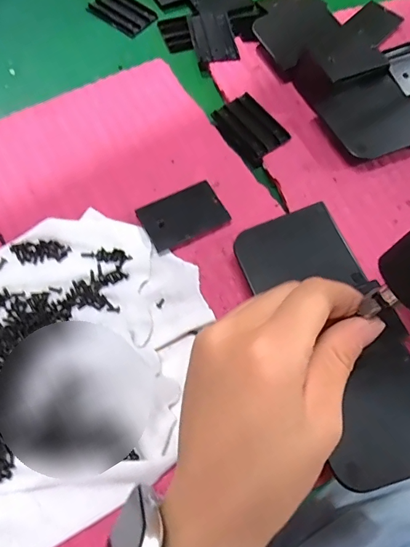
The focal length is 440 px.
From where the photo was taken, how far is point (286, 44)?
0.347m

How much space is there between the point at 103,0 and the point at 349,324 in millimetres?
364

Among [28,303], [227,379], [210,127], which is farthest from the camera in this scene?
[210,127]

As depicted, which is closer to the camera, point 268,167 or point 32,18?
point 268,167

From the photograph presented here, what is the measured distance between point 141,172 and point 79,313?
0.368 feet

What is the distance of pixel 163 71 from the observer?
355mm

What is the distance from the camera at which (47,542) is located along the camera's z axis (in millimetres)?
219

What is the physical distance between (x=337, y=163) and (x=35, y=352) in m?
0.246

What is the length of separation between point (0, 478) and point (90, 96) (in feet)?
0.879

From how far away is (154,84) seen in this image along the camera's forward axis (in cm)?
34.9

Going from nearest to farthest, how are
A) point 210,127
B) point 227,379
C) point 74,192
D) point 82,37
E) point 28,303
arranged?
point 227,379, point 28,303, point 74,192, point 210,127, point 82,37

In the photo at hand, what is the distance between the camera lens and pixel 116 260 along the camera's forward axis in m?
0.279

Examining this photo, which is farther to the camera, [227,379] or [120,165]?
[120,165]

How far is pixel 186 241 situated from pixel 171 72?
157 millimetres

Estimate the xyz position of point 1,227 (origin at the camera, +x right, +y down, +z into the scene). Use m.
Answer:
(-0.134, -0.030, 0.289)

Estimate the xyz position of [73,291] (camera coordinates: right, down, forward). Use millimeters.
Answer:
(-81, 11, 270)

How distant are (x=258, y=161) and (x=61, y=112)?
6.04 inches

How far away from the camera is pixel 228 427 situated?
0.168 m

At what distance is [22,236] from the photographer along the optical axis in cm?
28.3

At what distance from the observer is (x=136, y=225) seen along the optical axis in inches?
11.50

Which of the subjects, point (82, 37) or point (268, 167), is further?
point (82, 37)

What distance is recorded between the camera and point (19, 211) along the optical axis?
0.969 feet

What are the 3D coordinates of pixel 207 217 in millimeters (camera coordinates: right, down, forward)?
(1, -38, 297)
